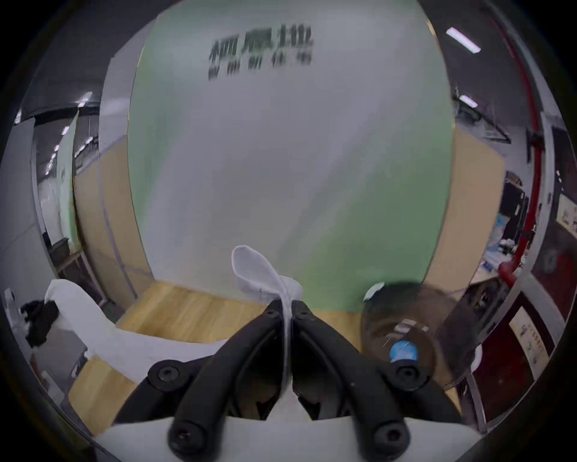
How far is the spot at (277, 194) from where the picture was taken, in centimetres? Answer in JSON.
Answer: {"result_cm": 42.0}
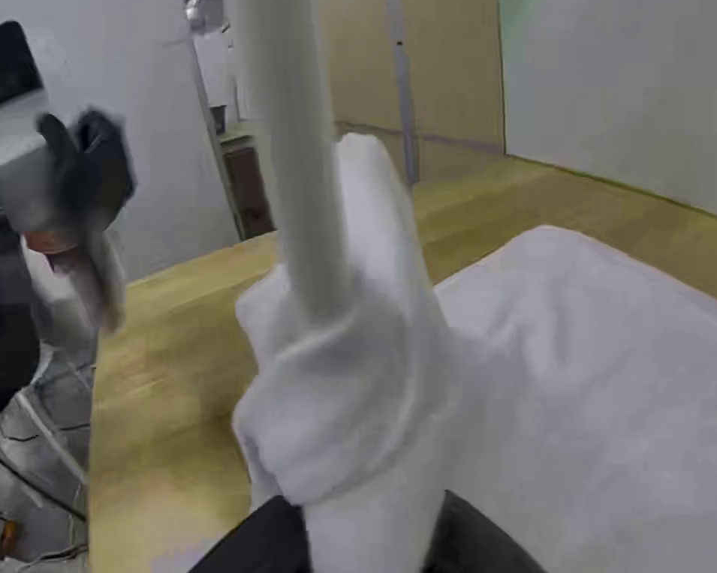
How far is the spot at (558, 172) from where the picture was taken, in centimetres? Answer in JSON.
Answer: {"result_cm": 69.7}
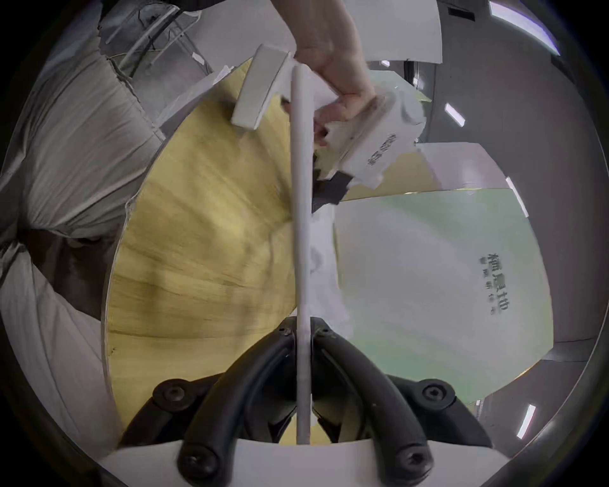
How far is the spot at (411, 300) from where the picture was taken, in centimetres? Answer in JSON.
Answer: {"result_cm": 65.8}
